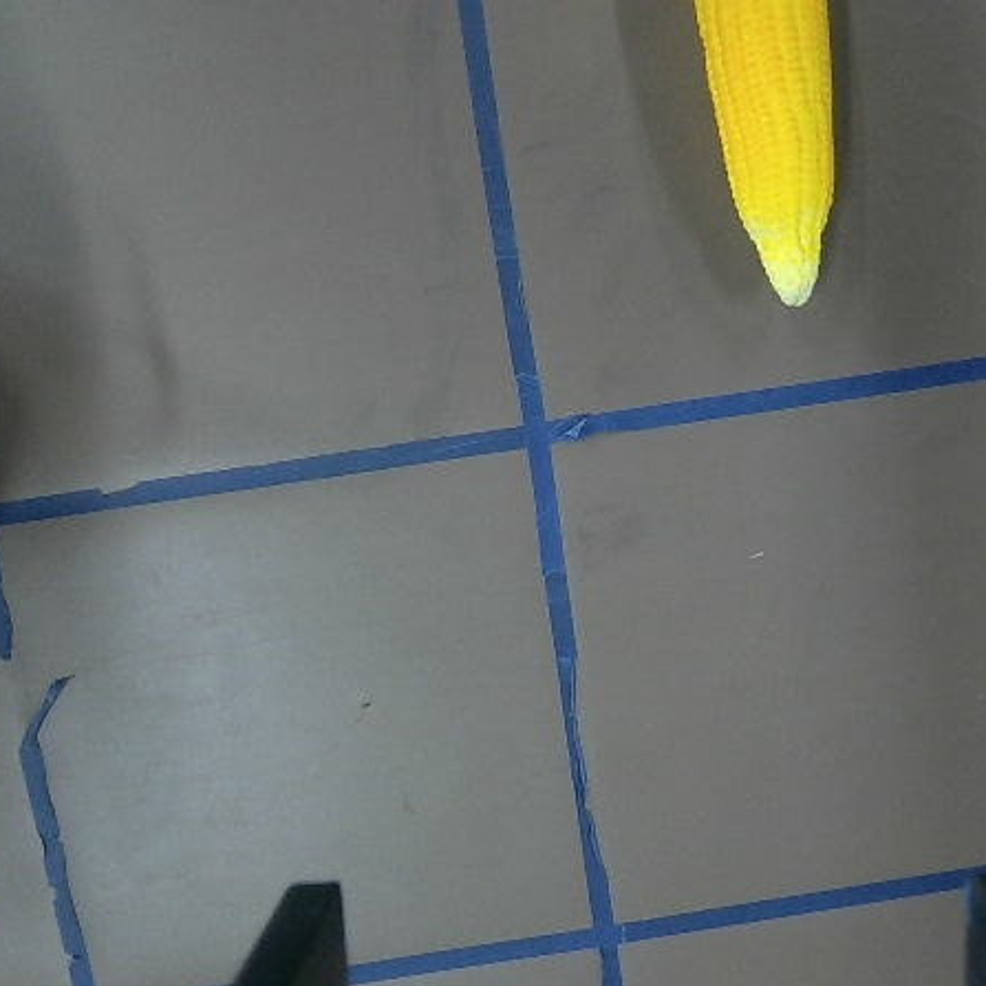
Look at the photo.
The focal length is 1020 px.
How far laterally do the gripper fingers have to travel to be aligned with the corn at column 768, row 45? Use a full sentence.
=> To be in line with the corn, the fingertips should slide 6.0 centimeters right.
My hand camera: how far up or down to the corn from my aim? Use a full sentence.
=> Measured in the wrist cam image, the corn's vertical distance from the end effector's aim line is 21.9 centimeters up.
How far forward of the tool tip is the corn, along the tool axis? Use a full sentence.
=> In the pointing direction, the distance still to close between the jaws and the corn is 25.5 centimeters.
